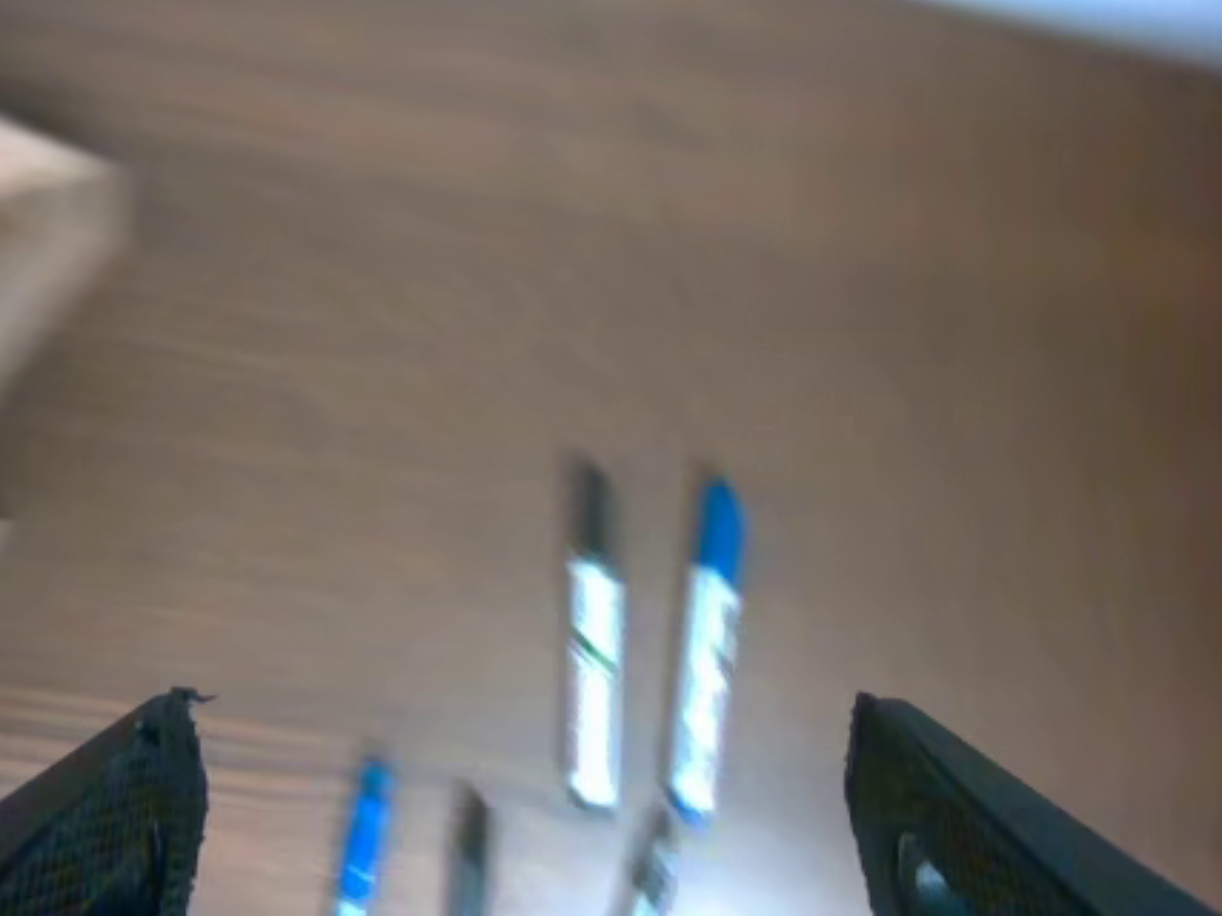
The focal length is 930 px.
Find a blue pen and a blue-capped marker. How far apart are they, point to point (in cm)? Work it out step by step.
Blue pen: pixel (364, 837), depth ≈ 37.8 cm
Blue-capped marker: pixel (716, 579), depth ≈ 41.3 cm
Gap across the image ≈ 18.0 cm
Depth gap = 41.3 - 37.8 = 3.5 cm
Straight-line distance = √(gap across the image² + depth gap²) = √(18.0² + 3.5²) = 18.3 cm
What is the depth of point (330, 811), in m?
0.378
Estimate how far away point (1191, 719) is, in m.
0.446
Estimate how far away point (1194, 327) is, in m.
0.475
